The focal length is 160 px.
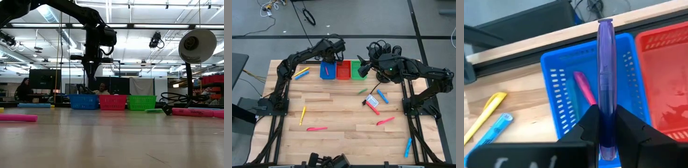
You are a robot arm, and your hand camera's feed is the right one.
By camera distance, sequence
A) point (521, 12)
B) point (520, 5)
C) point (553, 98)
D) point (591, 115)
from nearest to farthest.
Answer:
point (591, 115) < point (553, 98) < point (521, 12) < point (520, 5)

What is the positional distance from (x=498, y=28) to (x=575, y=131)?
680mm

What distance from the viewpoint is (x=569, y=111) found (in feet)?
0.748

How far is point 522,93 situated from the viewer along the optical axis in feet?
0.877

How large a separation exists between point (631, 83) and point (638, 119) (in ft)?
0.448

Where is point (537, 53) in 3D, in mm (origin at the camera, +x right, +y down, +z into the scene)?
(-59, -46, 249)

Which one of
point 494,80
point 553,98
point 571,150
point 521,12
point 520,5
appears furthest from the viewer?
point 520,5

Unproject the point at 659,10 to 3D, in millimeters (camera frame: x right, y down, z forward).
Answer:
(116, -103, 206)

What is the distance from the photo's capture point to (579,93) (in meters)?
0.240

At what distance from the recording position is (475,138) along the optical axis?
0.293 metres

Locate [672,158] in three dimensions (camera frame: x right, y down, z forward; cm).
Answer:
(2.5, 2.0, 3.8)

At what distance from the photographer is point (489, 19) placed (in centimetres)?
125.1

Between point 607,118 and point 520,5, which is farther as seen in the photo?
point 520,5

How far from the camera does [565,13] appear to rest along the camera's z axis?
576 millimetres

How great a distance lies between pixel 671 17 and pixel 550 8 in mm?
484

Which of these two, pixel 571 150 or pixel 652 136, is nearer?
pixel 571 150

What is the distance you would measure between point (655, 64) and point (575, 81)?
12.0 centimetres

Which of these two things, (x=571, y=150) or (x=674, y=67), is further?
(x=674, y=67)

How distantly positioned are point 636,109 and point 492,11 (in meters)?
1.384

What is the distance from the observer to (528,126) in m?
0.268

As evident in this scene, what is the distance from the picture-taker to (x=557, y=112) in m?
0.199

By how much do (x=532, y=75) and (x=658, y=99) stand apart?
7.81 inches

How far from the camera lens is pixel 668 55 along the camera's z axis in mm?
207
